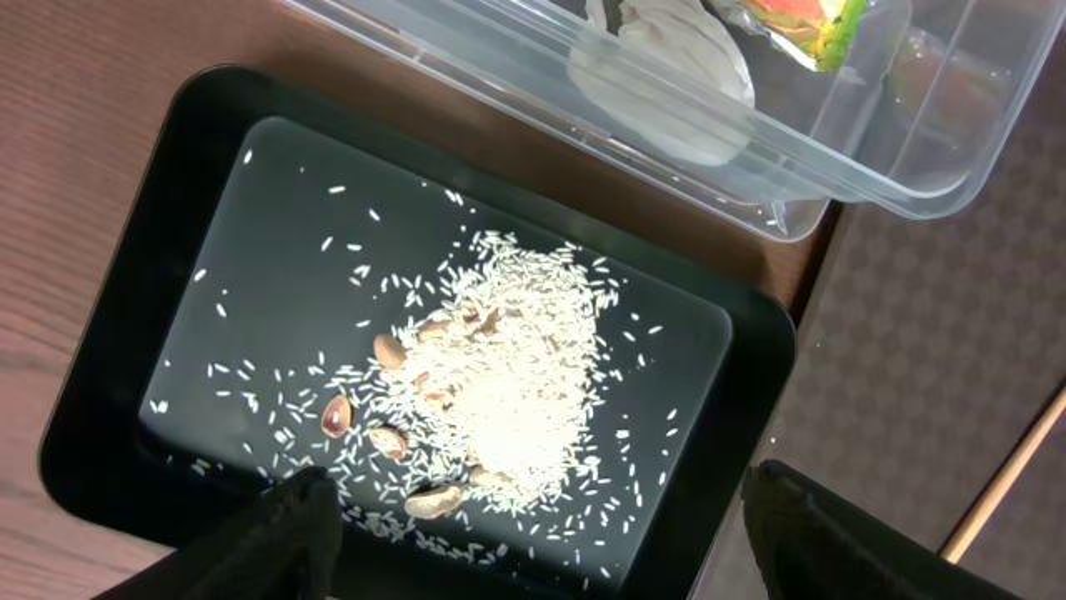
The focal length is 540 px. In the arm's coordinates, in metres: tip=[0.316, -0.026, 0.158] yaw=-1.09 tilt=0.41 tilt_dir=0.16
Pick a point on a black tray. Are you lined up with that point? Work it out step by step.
Black tray: pixel (120, 480)
Where the gripper would land: (487, 347)
Offset right in the picture ≈ -0.160 m
Offset up in the picture ≈ -0.056 m
Picture right, in the arm's axes = (cos(yaw), sin(yaw)) = (cos(-1.09), sin(-1.09)) = (0.462, -0.887)
Picture up, in the arm's axes = (-sin(yaw), cos(yaw)) = (0.887, 0.462)
Move = offset right × picture right + offset up × picture up = -0.160 × (0.462, -0.887) + (-0.056) × (0.887, 0.462) = (-0.124, 0.116) m
Goal = tip + move = (0.316, -0.026) + (-0.124, 0.116) = (0.192, 0.090) m
Length of the move = √((-0.124)² + 0.116²) = 0.170 m
Lined up (within 0.02 m)? 0.170 ≥ 0.02, so no
